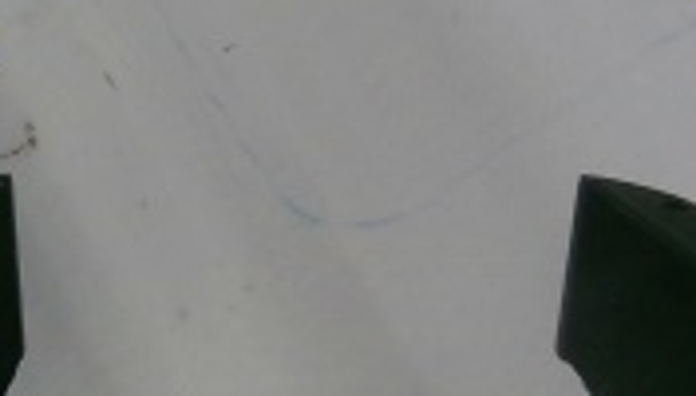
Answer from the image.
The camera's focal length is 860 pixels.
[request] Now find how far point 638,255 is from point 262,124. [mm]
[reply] 189
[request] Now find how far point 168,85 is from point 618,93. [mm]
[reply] 147
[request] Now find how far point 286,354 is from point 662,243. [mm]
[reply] 189
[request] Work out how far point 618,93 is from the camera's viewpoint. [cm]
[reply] 29.6
